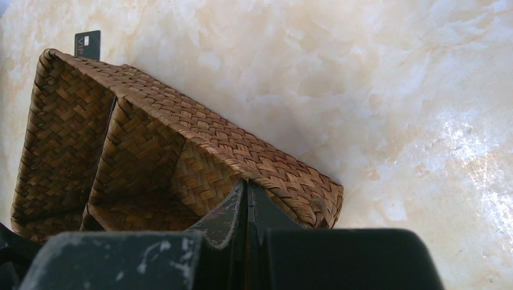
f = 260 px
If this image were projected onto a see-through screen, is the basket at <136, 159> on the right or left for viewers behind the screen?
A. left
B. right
B
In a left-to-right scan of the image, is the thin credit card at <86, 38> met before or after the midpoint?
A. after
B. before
B
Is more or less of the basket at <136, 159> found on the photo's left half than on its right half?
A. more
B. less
A
